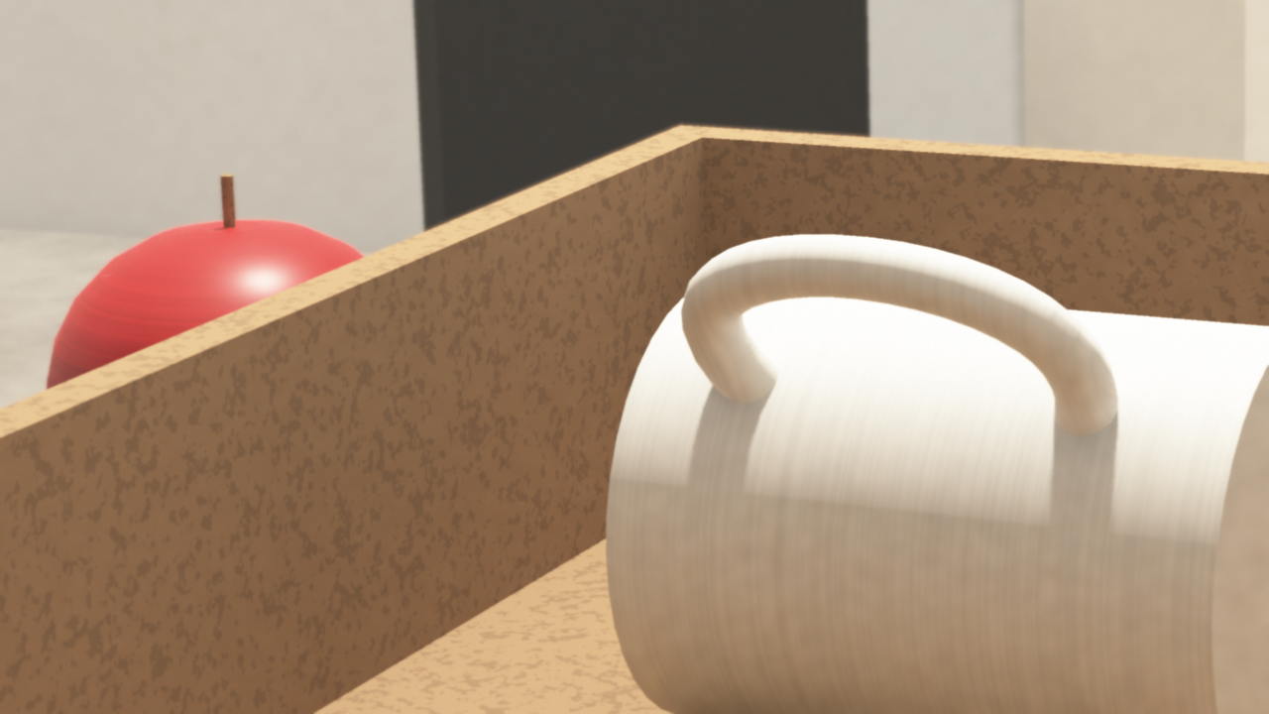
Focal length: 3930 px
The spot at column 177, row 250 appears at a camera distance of seventy-five centimetres.
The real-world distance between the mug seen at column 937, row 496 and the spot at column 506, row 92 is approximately two hundred eighty-four centimetres.
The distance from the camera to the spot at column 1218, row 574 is sixty centimetres.
